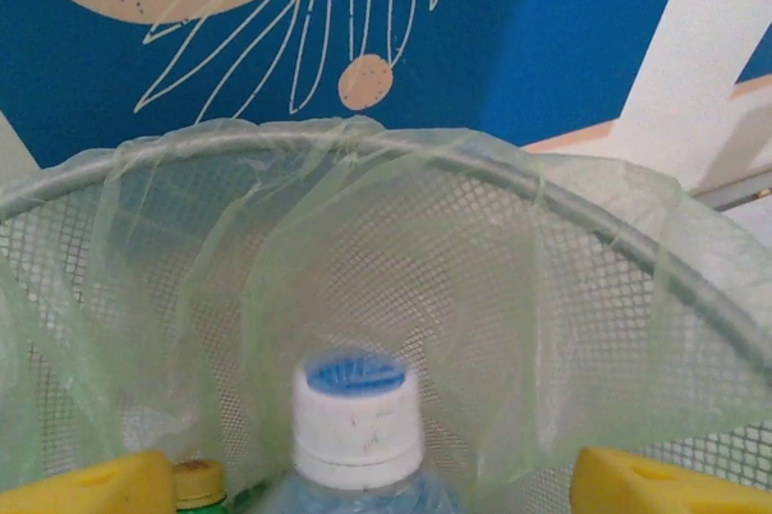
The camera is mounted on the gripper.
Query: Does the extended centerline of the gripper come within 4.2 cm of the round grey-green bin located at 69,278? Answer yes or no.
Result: no
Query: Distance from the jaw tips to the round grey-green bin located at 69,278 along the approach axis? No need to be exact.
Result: 8 cm
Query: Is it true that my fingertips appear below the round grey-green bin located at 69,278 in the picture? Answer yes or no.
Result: yes
